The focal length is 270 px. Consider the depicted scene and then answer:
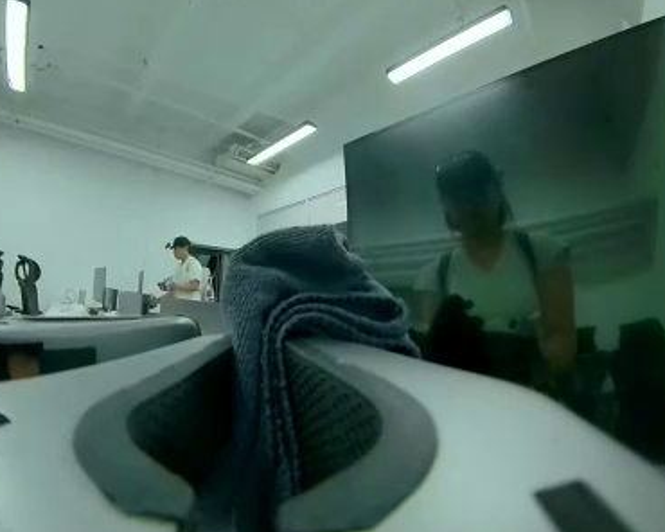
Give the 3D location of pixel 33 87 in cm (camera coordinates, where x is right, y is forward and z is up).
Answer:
(-358.3, 151.3, 204.7)

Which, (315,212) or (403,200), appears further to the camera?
(315,212)

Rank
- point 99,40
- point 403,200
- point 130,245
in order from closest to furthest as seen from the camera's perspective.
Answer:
point 403,200 → point 99,40 → point 130,245

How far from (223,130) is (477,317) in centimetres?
435.3

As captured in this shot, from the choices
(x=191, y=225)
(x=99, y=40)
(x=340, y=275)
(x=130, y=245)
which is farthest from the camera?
(x=191, y=225)

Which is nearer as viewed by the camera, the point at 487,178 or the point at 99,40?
the point at 487,178

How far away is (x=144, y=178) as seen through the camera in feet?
9.93

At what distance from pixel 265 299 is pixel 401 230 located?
200mm

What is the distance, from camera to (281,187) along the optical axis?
413.1 cm

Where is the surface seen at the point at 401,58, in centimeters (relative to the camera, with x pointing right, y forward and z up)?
(98.7, 275.0, 242.5)

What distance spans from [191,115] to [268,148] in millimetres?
1349

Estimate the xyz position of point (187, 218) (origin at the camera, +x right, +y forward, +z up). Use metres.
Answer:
(-2.127, 3.585, 0.654)

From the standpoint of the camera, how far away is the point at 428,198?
0.26 meters

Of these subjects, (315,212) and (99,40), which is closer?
(99,40)

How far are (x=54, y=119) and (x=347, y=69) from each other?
12.923ft

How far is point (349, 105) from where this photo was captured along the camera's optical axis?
3.32 metres

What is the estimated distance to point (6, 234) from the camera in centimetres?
165.2

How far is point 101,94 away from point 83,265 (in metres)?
2.25

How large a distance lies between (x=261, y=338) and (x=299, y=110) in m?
4.18

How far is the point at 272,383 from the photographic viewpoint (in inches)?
3.82

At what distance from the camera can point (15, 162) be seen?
1625mm

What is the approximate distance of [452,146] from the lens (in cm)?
25.0

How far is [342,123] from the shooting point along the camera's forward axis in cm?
340.5
